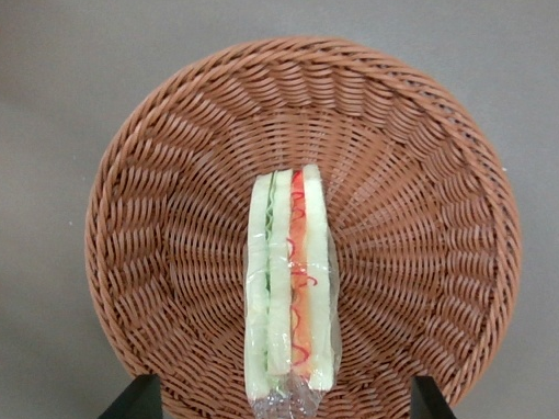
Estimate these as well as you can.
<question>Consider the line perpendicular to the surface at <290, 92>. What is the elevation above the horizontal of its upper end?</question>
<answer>25°.</answer>
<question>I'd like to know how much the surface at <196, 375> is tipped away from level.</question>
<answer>58°.</answer>
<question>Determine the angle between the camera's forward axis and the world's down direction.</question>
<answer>11°.</answer>
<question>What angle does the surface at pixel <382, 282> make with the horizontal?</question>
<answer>4°.</answer>
